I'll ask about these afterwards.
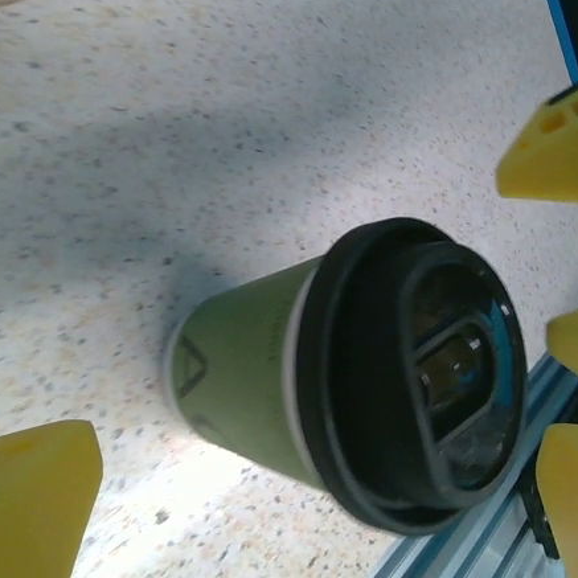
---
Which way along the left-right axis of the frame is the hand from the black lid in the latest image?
Left

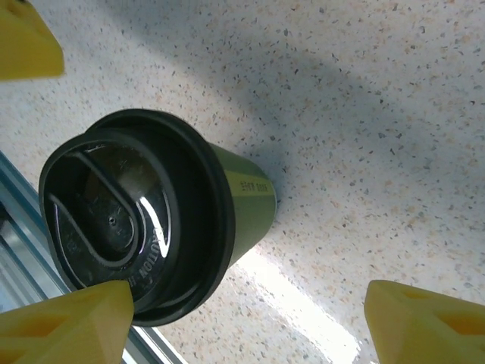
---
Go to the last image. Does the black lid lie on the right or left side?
Left

